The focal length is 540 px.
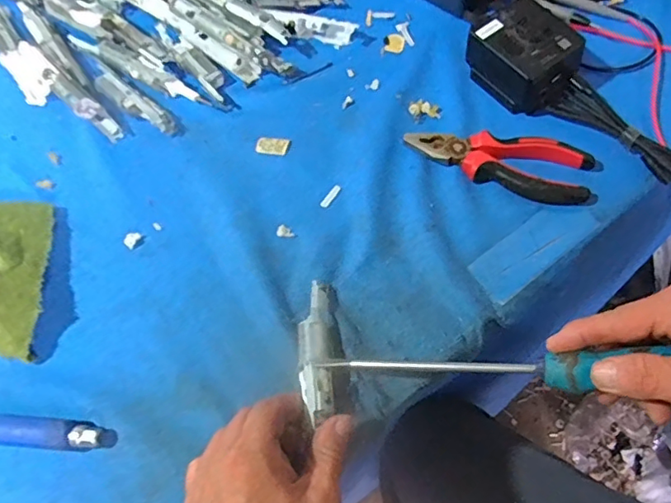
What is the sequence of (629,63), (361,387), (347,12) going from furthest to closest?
(347,12) > (629,63) > (361,387)

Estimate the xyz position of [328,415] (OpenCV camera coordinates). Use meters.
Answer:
(-0.002, 0.106, 0.353)

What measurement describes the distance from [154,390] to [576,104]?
1.318 feet

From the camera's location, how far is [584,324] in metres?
0.29

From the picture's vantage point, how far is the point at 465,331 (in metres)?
0.39

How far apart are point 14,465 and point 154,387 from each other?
0.294ft

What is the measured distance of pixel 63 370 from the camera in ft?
1.36

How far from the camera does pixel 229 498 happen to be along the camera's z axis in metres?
0.30

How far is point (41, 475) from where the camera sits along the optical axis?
382 millimetres

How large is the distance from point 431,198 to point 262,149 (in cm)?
14.8

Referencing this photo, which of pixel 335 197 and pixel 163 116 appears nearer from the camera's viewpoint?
pixel 335 197

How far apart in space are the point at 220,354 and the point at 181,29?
12.26 inches

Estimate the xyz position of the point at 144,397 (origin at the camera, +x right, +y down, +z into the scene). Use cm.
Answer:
(-12.4, 10.0, 39.9)

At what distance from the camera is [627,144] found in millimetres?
430

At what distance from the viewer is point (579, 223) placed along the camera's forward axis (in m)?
0.41

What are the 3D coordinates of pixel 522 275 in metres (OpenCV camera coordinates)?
(0.144, 0.019, 0.398)

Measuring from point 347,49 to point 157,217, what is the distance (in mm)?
232

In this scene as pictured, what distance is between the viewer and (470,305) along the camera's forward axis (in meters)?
0.39

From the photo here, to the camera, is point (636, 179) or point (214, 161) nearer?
point (636, 179)

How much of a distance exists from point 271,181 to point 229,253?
7.1cm

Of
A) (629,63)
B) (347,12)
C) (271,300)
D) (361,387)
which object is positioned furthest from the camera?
(347,12)

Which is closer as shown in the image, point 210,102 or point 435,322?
point 435,322

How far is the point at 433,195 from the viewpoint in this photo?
0.44 meters
